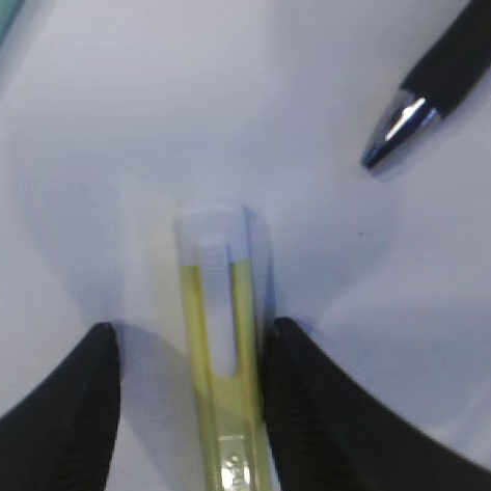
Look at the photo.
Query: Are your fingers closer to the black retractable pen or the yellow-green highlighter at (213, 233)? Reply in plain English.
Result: Of the black retractable pen and the yellow-green highlighter at (213, 233), the one with less distance to the fingertips is the yellow-green highlighter.
